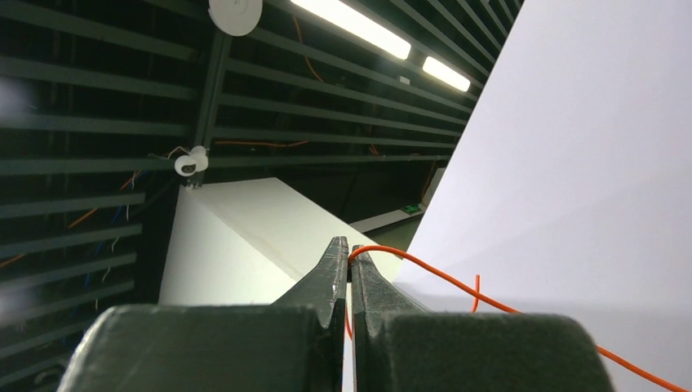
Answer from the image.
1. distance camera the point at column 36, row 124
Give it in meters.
approx. 1.009 m
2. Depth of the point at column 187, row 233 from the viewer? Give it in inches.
approx. 58.7 in
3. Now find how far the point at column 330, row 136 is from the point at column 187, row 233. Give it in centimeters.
approx. 105.7 cm
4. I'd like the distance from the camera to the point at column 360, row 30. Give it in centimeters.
approx. 196.6 cm
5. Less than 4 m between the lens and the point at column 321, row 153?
yes
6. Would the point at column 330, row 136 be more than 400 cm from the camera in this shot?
no
